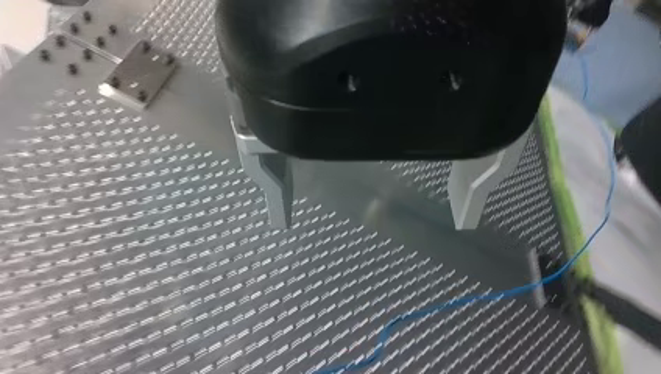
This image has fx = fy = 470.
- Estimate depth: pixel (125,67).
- roughly 53.1 centimetres
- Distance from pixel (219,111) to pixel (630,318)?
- roughly 71.3 centimetres
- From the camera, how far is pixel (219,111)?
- roughly 57.2 centimetres
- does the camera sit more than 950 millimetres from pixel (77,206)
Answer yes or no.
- no
